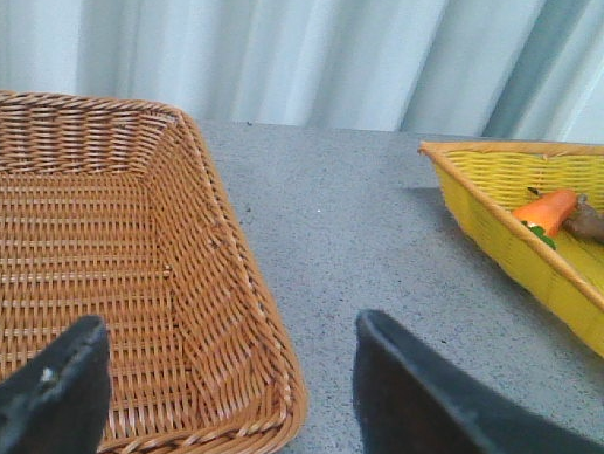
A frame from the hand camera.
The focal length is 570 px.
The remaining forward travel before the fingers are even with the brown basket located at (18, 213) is 0.303 m.
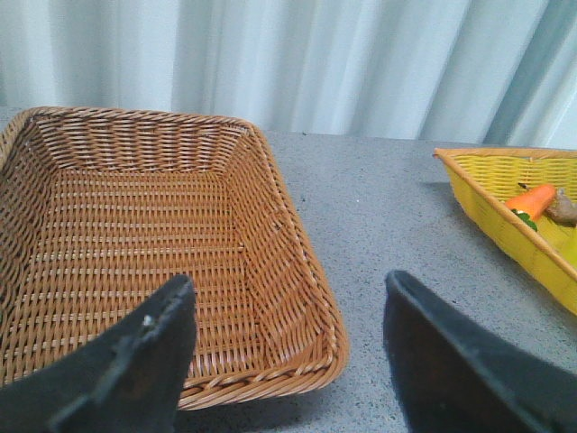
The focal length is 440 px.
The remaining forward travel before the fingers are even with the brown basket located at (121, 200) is 0.306 m.
